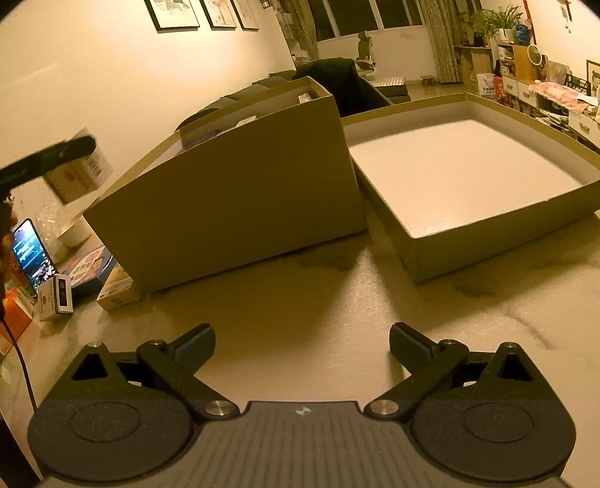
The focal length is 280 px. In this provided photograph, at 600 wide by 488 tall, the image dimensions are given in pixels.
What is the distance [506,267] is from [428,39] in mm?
4807

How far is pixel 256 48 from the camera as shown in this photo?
2.23m

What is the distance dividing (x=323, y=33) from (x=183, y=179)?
4814mm

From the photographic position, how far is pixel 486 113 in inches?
12.50

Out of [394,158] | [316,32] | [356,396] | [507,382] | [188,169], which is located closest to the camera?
[507,382]

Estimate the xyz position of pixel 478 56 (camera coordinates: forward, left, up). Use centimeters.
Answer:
(239.7, -230.4, 267.9)

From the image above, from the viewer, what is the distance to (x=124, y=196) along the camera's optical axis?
0.20m

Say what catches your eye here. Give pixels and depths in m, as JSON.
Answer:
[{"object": "tabletop", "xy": [300, 300], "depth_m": 0.206}]

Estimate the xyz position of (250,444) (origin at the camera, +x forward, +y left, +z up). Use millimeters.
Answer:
(46, 10, -36)

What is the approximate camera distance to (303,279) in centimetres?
22.2

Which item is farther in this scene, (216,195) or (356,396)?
(216,195)

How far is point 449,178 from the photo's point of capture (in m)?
0.25

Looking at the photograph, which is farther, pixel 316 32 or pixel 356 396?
pixel 316 32

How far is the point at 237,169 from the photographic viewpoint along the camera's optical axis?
0.19m

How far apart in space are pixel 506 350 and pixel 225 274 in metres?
0.23

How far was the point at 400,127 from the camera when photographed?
37.9 centimetres

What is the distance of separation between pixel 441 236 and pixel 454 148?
0.22m

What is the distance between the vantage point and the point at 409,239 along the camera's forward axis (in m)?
0.16
